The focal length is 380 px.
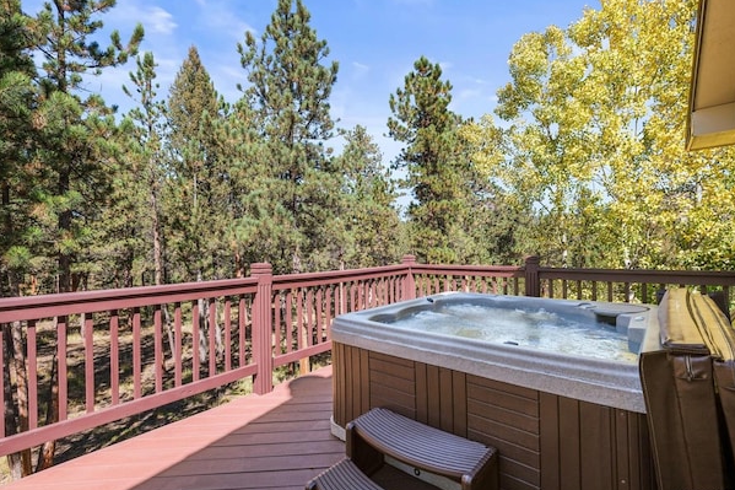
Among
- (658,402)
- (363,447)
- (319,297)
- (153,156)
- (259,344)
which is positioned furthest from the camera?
(153,156)

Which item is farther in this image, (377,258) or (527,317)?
(377,258)

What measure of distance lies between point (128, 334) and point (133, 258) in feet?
18.6

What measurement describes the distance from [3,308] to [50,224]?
562 cm

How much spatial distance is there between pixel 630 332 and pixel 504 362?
123 centimetres

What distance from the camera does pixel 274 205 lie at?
10.0 m

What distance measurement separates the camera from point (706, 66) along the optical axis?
2633mm

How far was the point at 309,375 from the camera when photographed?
11.8 ft

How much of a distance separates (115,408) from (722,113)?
16.2 ft

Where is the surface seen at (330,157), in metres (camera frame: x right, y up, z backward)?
(-1.08, 2.55, -11.27)

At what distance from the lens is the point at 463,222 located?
13858 mm

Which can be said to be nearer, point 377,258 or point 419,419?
point 419,419

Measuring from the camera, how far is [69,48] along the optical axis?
6.76 metres

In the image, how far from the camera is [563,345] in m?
2.70

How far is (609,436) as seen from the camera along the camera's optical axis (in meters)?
1.32

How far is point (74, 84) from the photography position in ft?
22.6

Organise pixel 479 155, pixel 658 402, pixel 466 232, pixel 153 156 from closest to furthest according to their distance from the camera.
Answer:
1. pixel 658 402
2. pixel 479 155
3. pixel 153 156
4. pixel 466 232

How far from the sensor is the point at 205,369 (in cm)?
1231

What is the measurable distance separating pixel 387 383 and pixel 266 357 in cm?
147

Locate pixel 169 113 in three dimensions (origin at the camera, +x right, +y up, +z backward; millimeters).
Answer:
(-6580, 4370, -12853)

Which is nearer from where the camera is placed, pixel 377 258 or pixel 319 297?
pixel 319 297

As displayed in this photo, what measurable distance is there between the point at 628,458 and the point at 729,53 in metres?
2.66

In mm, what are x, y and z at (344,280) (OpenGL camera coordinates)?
(-240, -368, -3963)
